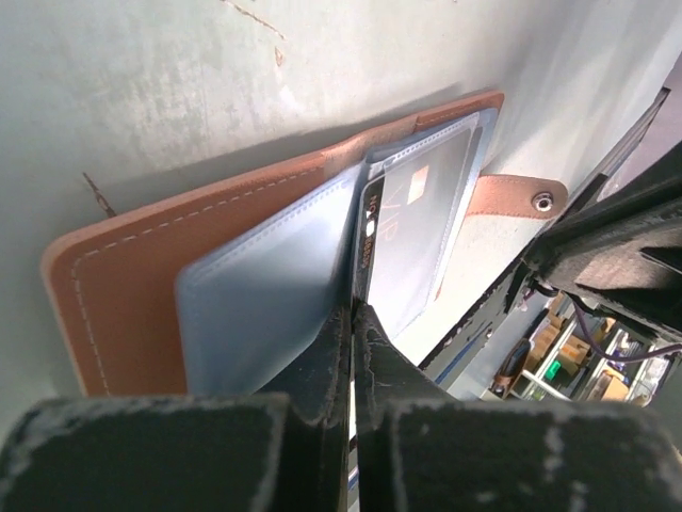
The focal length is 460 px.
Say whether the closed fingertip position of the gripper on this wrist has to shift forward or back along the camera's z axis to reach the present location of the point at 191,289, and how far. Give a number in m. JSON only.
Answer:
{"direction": "back", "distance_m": 0.063}

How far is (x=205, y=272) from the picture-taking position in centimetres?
8.8

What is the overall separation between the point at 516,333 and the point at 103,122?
741 mm

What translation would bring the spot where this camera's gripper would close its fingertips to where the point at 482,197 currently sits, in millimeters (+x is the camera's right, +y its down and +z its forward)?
(61, -45, 59)

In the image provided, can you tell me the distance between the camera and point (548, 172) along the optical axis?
307 millimetres

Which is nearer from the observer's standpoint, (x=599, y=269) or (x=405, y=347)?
(x=599, y=269)

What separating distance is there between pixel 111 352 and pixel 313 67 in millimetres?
67

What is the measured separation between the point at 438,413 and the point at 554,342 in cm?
465.8

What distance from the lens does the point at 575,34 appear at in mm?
205

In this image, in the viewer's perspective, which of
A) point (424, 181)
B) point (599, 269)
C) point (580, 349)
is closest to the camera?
point (424, 181)

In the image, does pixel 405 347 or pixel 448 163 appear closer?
pixel 448 163

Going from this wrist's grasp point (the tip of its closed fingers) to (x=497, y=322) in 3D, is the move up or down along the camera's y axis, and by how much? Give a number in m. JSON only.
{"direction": "down", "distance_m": 0.050}

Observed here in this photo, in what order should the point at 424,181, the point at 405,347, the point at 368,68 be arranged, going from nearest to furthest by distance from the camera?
1. the point at 368,68
2. the point at 424,181
3. the point at 405,347

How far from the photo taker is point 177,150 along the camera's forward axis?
0.08m

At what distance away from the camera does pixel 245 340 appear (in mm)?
107

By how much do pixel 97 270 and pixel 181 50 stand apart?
37 millimetres

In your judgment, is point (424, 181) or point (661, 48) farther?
point (661, 48)

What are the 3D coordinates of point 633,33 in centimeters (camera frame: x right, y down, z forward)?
(19.0, -14.4, 28.8)

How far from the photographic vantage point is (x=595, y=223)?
0.524 feet

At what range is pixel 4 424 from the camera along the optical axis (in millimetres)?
83

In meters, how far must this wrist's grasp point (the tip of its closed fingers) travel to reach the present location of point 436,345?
0.19

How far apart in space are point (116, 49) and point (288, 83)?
0.03 meters

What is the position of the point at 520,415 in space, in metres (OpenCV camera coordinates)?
(0.013, 0.011, 0.032)

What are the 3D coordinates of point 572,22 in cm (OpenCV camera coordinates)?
(10.1, -10.1, 19.4)

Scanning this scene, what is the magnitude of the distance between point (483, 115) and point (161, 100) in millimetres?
114

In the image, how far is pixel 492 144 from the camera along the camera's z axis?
0.20 meters

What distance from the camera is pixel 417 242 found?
16.1cm
